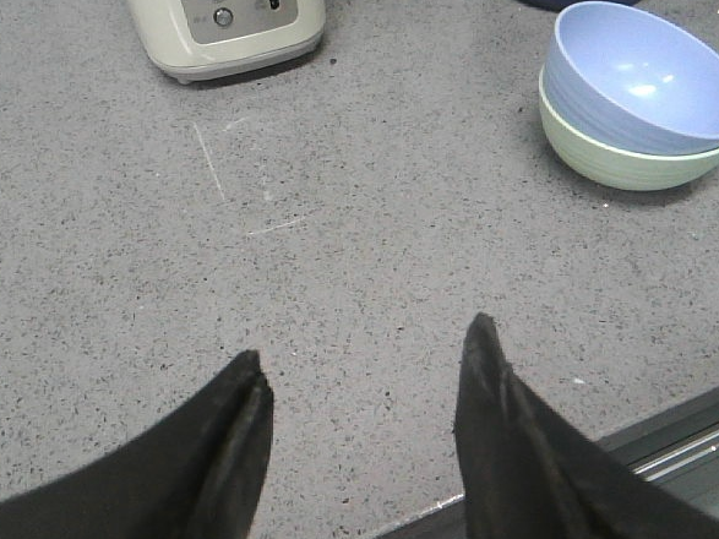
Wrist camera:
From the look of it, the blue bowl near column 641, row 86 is 42.3 centimetres from the camera.
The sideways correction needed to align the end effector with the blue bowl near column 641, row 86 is 19.1 centimetres right.
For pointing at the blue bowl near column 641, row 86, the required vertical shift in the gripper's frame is up.
